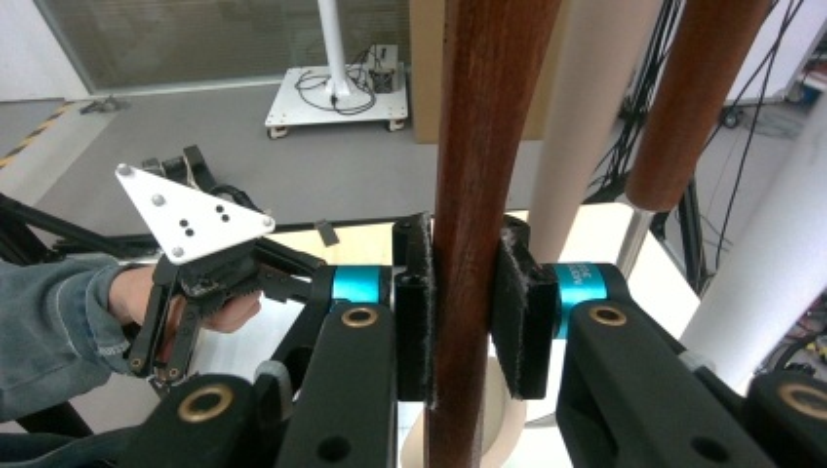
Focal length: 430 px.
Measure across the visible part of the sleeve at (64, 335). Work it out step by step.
Real size ≈ 12.4 cm
Endpoints: (64, 262), (64, 400)
Apparent size = 400 − 262 = 138 px
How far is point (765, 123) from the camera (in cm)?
200.0
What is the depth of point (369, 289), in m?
0.08
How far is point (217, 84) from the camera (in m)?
2.49
